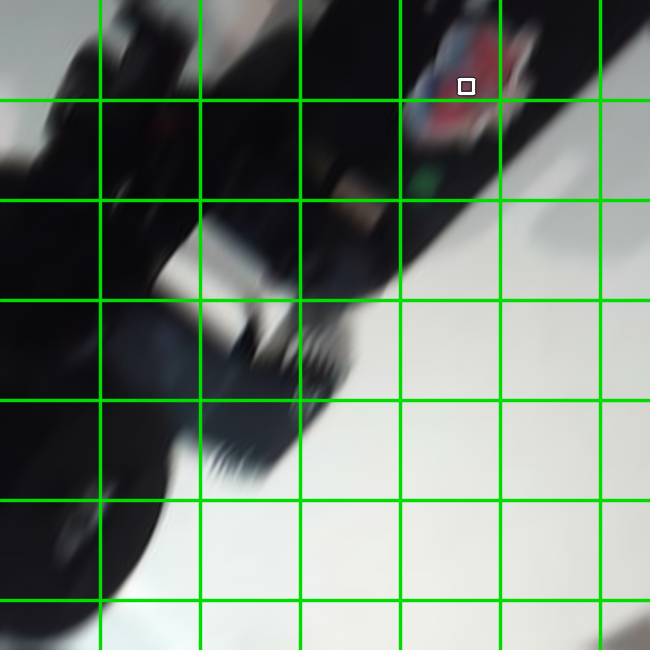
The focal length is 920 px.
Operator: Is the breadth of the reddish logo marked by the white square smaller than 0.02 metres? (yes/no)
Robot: no
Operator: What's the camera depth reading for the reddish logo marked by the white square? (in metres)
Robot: 0.308
